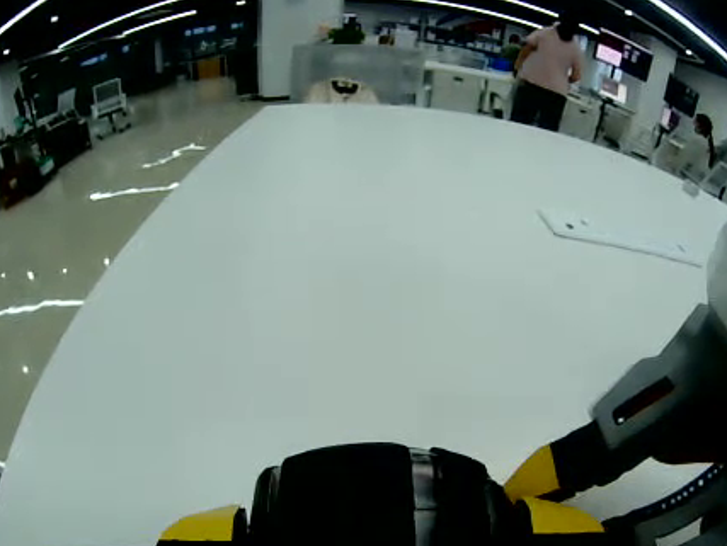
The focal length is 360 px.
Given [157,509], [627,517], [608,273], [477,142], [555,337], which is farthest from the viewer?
[477,142]

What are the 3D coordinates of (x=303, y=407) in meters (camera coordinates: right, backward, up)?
(-0.034, -0.185, -0.072)

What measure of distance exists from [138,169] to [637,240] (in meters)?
3.338

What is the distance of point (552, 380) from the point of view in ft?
0.664

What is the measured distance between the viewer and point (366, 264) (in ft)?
0.943

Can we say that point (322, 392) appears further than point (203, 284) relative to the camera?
No

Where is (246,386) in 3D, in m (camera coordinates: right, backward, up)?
(-0.069, -0.194, -0.063)

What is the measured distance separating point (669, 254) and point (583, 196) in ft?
0.519

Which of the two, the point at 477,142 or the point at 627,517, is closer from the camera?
the point at 627,517

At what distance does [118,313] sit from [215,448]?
152 mm

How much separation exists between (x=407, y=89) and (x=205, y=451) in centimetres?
289.2

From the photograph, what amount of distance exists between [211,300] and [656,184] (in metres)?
0.943

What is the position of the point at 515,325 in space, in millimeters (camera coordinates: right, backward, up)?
(108, -241, -36)

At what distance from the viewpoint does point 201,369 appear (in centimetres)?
20.1

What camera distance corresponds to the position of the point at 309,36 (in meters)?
4.219

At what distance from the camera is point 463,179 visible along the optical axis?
44.7 centimetres

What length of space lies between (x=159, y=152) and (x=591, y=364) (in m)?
3.655

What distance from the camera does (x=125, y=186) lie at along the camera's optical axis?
2363 mm

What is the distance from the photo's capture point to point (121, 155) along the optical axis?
2992 mm

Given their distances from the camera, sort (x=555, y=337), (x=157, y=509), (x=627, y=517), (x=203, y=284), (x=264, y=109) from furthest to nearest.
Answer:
(x=264, y=109) → (x=203, y=284) → (x=555, y=337) → (x=157, y=509) → (x=627, y=517)

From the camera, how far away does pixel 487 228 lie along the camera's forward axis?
347 millimetres

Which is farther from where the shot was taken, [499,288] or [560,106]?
[560,106]

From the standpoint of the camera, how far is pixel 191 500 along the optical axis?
0.451 ft
